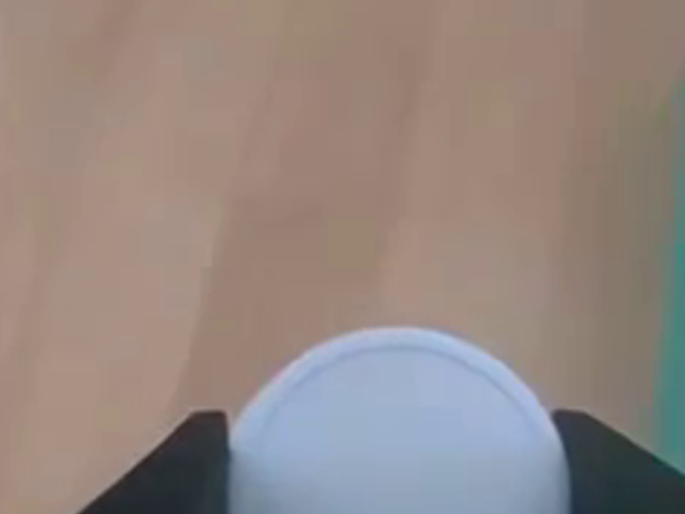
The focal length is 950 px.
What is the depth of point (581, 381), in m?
0.255
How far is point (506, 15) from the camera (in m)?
0.298
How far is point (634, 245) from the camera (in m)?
0.271
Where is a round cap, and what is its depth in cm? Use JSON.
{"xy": [402, 495], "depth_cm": 9.3}
